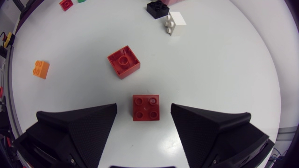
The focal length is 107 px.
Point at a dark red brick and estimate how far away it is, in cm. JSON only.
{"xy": [145, 108], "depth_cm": 12.1}
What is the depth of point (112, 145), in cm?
12.4
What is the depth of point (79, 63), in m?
0.151
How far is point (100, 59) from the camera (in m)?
0.154
